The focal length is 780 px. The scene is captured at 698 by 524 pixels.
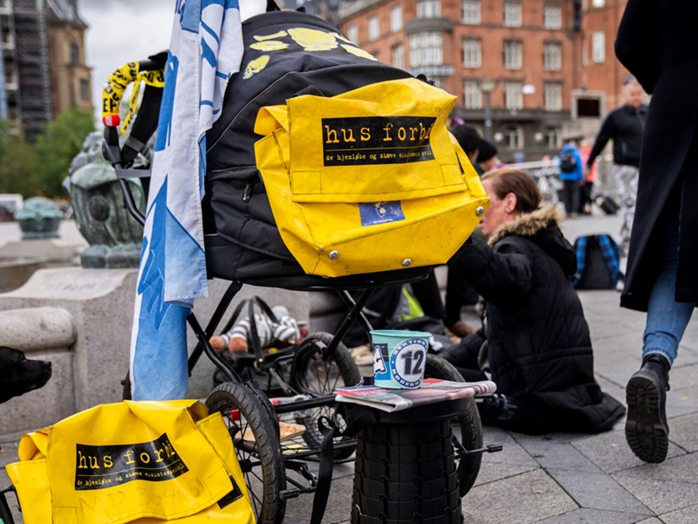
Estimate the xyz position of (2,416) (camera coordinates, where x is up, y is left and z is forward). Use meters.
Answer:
(-0.72, 1.62, 3.70)

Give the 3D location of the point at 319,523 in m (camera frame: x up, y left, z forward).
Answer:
(-0.75, 0.08, 2.24)

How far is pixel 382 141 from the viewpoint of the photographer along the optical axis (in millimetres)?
2186

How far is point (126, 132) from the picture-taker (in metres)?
2.84

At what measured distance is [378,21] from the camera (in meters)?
71.2

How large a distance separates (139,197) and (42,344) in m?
1.04

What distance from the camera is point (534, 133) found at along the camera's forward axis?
66.7m

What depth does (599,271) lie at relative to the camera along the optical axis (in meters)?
7.82

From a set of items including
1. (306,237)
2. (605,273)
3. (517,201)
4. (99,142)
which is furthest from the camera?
(605,273)

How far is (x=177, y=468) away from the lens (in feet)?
7.74

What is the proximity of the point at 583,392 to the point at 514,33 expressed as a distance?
6961cm

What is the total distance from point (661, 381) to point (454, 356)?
4.78 ft

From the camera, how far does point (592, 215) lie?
17.6 m

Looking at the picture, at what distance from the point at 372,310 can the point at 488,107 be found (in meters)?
40.0

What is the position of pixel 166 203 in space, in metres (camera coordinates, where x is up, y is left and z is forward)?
(0.18, 0.57, 2.45)

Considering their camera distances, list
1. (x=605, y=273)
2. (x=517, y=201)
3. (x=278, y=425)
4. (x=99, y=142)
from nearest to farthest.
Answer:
(x=278, y=425) → (x=517, y=201) → (x=99, y=142) → (x=605, y=273)

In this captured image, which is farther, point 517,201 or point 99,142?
point 99,142

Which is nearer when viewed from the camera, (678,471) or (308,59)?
(308,59)

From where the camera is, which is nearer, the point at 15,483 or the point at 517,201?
the point at 15,483

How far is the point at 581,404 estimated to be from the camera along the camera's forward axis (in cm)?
337

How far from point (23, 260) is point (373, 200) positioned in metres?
8.05

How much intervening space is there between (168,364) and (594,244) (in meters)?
6.06

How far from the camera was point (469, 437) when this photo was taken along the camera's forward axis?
2.55 m
